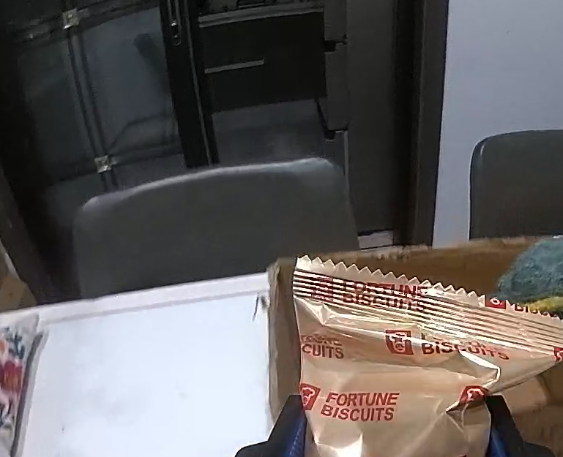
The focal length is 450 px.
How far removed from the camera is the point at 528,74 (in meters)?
1.201

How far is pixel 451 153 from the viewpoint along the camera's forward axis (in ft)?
4.488

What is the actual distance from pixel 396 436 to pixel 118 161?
5.076 ft

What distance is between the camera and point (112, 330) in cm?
51.2

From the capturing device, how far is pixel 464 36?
1.152m

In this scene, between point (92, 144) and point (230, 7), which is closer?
point (92, 144)

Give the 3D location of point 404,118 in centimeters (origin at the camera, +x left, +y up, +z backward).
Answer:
(-40.2, 38.2, -146.7)

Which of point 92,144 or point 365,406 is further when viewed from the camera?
point 92,144

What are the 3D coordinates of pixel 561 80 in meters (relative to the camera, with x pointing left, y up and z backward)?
(-0.863, 0.521, -1.200)

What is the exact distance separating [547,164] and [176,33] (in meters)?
1.079

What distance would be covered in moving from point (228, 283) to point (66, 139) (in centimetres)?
117.9

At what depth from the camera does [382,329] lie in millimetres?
98

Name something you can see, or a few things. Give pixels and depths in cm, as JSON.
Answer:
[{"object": "tan foil biscuit packet", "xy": [392, 441], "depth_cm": 8.3}]

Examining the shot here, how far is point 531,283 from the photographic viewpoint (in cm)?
13.5

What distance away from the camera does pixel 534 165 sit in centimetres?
56.9

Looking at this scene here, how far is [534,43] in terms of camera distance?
3.756ft

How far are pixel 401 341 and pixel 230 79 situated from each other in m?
3.247

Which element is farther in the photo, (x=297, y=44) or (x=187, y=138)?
(x=297, y=44)
